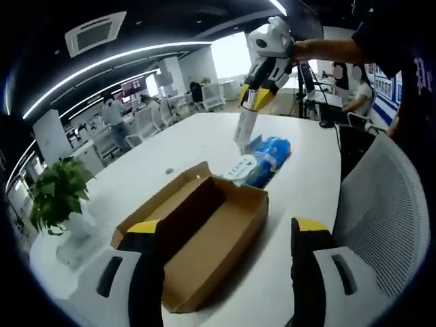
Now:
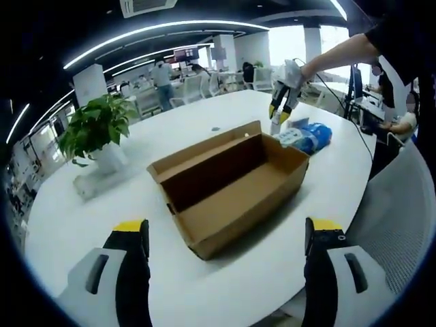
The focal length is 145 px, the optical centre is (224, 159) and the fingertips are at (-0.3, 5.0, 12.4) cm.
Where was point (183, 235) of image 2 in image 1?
[167, 301]
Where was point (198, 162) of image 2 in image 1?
[160, 219]
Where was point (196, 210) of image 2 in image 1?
[173, 269]
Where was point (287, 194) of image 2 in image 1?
[254, 231]
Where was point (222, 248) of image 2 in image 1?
[205, 300]
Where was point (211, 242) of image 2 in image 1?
[196, 296]
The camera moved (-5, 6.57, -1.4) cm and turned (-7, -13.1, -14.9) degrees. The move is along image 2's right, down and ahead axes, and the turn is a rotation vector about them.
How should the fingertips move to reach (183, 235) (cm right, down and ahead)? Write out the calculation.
In image 1: (167, 301)
Lens distortion: too large to triangulate
Estimated depth ≈ 18.3 cm
Right of the camera ≈ -5.8 cm
Down from the camera ≈ 11.1 cm
Offset = (right, down, depth) - fingertips = (-5.8, 11.1, 18.3) - (-0.3, 5.0, 12.4) = (-5.5, 6.1, 5.9) cm
Between the fingers? no
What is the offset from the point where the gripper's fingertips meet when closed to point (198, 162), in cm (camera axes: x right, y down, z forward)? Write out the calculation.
In image 1: (160, 219)
Lens distortion: too large to triangulate
Estimated depth ≈ 31.0 cm
Right of the camera = (x - centre x) * depth / focal length = (198 - 224) * 31.0 / 145 = -5.6 cm
Down from the camera = (y - centre y) * depth / focal length = (162 - 159) * 31.0 / 145 = 0.6 cm
Offset = (right, down, depth) - fingertips = (-5.6, 0.6, 31.0) - (-0.3, 5.0, 12.4) = (-5.3, -4.4, 18.6) cm
Between the fingers? no
